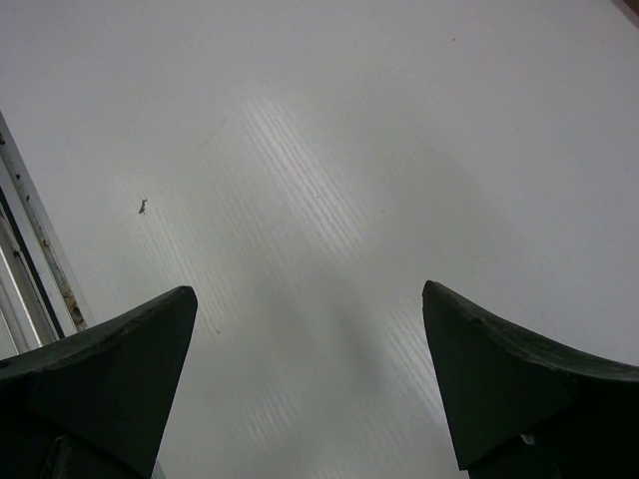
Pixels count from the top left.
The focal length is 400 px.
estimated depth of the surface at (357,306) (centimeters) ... 28.2
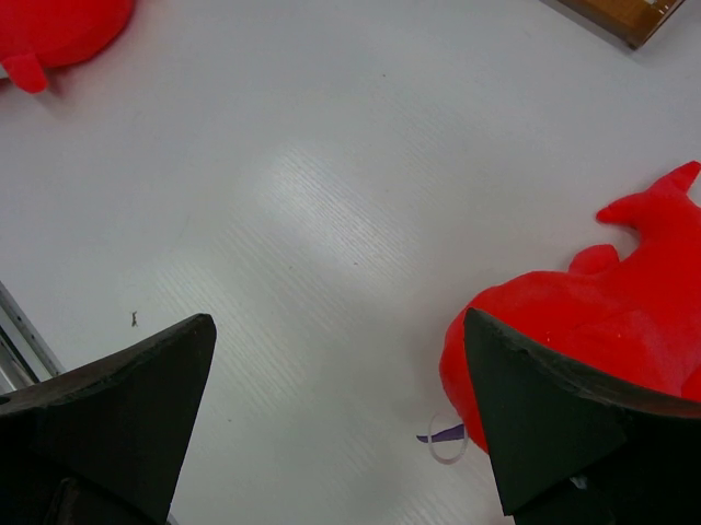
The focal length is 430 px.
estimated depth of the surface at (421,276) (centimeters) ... 31.5
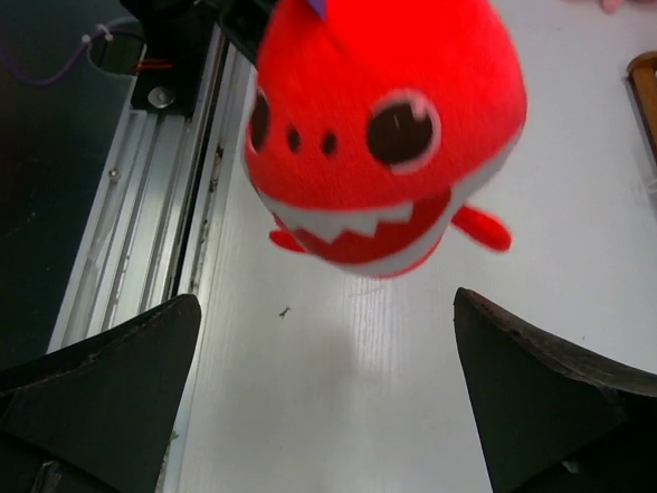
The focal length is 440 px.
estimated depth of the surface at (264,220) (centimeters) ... 44.7
